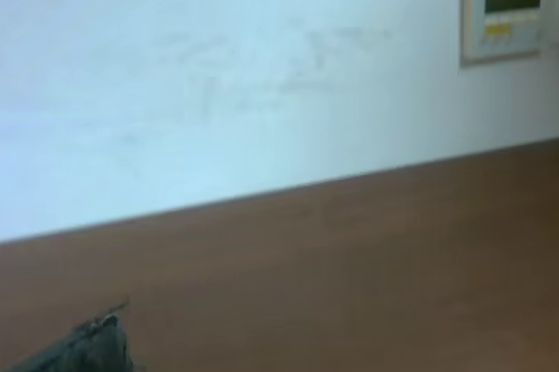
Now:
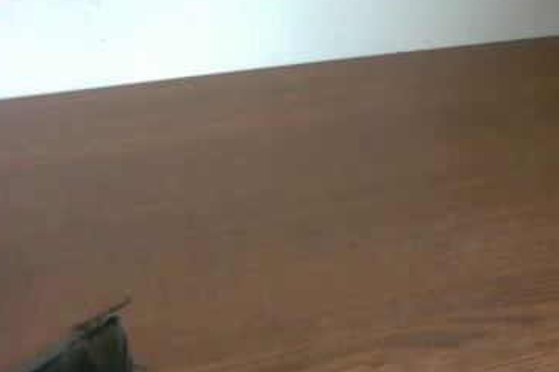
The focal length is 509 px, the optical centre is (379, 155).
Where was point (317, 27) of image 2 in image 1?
[331, 150]
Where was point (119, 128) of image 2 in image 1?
[156, 260]
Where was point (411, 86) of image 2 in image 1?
[419, 202]
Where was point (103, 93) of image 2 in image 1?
[140, 222]
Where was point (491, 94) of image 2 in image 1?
[493, 207]
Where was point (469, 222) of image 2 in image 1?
[476, 347]
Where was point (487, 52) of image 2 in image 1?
[489, 160]
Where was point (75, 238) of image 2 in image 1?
out of view
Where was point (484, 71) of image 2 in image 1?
[487, 181]
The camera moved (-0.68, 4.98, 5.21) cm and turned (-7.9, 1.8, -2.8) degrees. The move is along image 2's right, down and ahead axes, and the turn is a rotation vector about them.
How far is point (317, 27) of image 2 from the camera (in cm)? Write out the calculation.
Same point in image 1: (331, 150)
Lens distortion: small
With the camera's turn undone = (331, 150) rotated by (7.9, -1.8, 2.8) degrees = (316, 76)
Disparity in y = 76 - 27 = 49 px
Pixels from centre = 76 - 155 = -79 px
Depth = (focal length · move down - pixels from centre · move ahead) / disparity = (509 · 4.98 - (-79) · 5.21) / 49 = (2534.82 - (-411.59)) / 49 = 2946.41 / 49 = 60.1 cm
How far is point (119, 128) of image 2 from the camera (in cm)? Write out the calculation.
Same point in image 1: (156, 260)
Lens distortion: small
With the camera's turn undone = (156, 260) rotated by (7.9, -1.8, 2.8) degrees = (138, 178)
Disparity in y = 178 - 128 = 50 px
Pixels from centre = 178 - 155 = 23 px
Depth = (focal length · move down - pixels from centre · move ahead) / disparity = (509 · 4.98 - 23 · 5.21) / 50 = (2534.82 - 119.83) / 50 = 2414.99 / 50 = 48.3 cm
